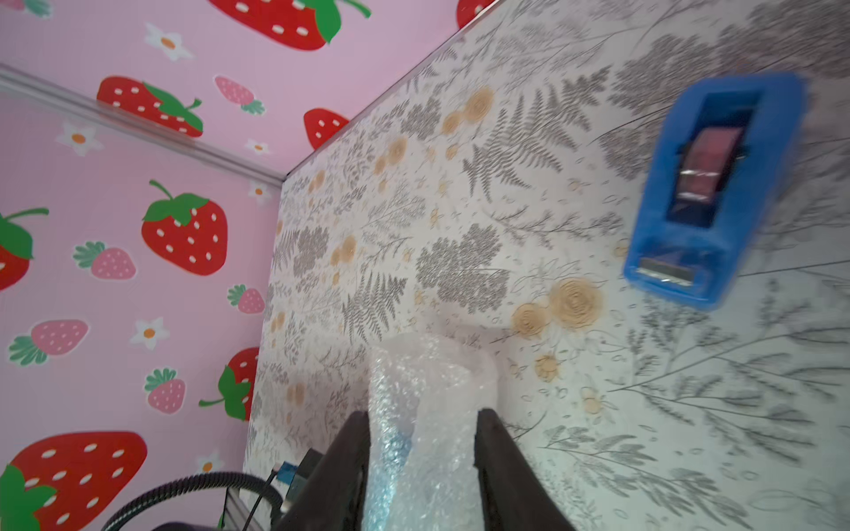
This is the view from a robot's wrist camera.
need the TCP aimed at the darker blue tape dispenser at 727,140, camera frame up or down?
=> Up
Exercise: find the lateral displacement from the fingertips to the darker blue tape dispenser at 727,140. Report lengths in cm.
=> Right: 15.5cm
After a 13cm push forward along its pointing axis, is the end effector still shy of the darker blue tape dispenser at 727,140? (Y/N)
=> N
